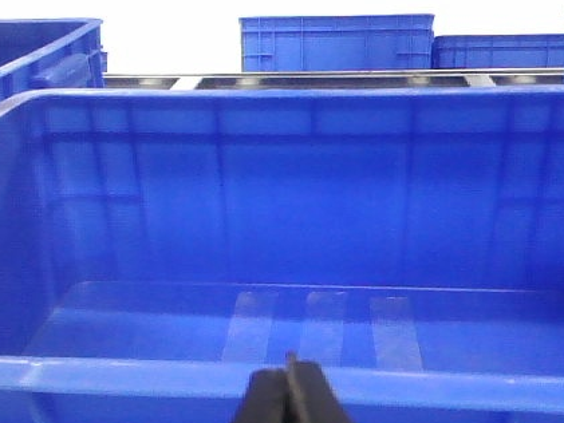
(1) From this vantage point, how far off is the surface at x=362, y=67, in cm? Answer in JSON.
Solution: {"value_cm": 149.3}
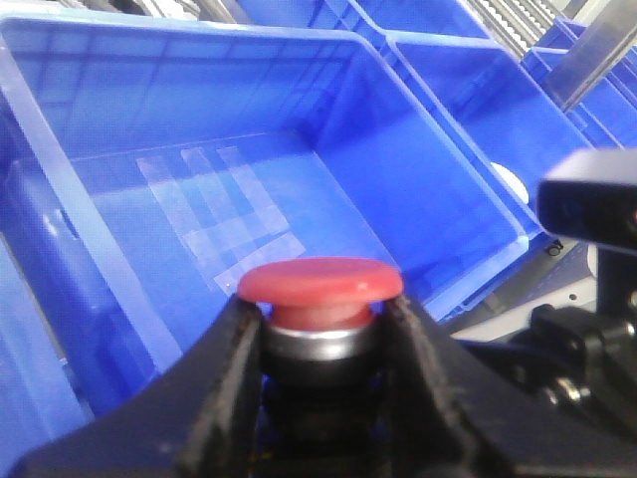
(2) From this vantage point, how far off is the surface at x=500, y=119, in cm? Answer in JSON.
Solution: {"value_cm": 87.5}
